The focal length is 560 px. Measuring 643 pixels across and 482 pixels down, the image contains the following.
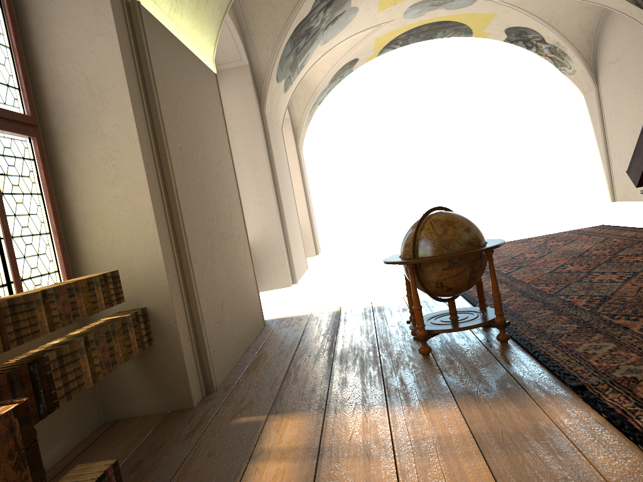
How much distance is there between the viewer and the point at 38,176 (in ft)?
16.4

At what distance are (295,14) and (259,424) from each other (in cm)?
1024

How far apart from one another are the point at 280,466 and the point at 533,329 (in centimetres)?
325

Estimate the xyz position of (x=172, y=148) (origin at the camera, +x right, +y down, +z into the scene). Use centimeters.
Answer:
(-154, -108, 578)

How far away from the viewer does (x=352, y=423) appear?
420 centimetres

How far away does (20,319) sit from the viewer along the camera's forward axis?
3380mm

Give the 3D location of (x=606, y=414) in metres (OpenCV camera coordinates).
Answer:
(1.80, 1.03, 3.51)

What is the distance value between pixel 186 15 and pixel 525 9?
15048 millimetres

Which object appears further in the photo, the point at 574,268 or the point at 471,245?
the point at 574,268

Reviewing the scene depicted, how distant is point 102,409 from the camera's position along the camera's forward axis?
212 inches

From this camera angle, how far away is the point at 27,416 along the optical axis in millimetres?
1359

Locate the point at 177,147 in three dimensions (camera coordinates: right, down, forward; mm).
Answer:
(-1537, -1113, 5938)

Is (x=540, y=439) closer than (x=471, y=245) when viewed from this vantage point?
Yes

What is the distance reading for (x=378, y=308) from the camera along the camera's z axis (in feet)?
28.0

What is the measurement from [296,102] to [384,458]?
18.3 m

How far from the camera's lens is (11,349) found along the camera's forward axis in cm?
423

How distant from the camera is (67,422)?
188 inches

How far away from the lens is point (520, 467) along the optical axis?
3119mm

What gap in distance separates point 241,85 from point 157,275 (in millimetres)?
8616

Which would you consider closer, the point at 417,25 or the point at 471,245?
the point at 471,245

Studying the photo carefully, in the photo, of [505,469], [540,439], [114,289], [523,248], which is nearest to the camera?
[505,469]

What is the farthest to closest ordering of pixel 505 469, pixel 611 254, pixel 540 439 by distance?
pixel 611 254 > pixel 540 439 > pixel 505 469

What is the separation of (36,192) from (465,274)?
406cm
